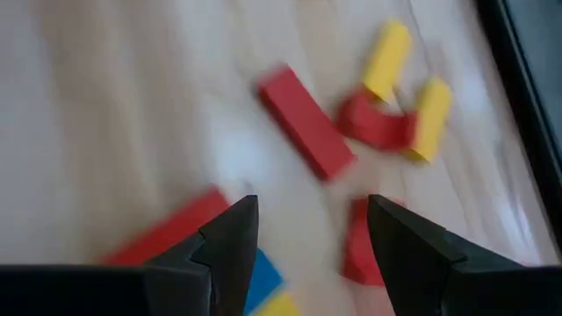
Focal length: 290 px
<question>One person says the yellow block at <385, 66> is left of the blue block at <266, 280> in the camera view; another says right. Which word did the mistaken person use: right or left?</question>
<answer>left</answer>
<question>Ranking the objects by how close they appear to the image's bottom edge, closest first, does the red block at <305, 123> rank above the blue block at <266, 280>?</question>
<answer>no</answer>
<question>If you sort the yellow block at <385, 66> and the blue block at <266, 280> by x ascending, which is at index 0, the blue block at <266, 280> or the yellow block at <385, 66>?</question>
<answer>the blue block</answer>
<question>Sweeping your gaze down the frame from its upper edge, which would you notice first, the yellow block at <385, 66> or the blue block at <266, 280>?</question>
<answer>the yellow block</answer>
